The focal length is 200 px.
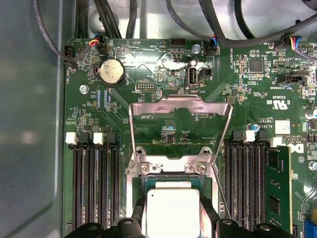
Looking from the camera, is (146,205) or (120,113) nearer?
(146,205)

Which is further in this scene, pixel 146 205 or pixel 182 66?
pixel 182 66

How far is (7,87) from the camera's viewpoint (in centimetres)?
10.4

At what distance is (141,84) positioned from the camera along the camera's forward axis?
16.5cm

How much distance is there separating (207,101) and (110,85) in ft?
0.27

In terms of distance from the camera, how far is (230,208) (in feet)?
0.53

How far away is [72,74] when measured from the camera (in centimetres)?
16.5

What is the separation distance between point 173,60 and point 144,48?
2.6 cm

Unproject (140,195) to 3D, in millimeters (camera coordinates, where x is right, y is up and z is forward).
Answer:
(-15, -60, 161)

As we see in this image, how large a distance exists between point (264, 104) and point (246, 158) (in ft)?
0.16

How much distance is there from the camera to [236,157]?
0.16m

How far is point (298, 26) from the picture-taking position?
15.5cm

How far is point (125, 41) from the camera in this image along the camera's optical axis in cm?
16.6

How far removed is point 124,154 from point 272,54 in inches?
6.03

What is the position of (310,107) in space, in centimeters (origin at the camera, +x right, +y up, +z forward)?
(13.2, 1.3, 16.7)

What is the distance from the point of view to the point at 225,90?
0.17 m
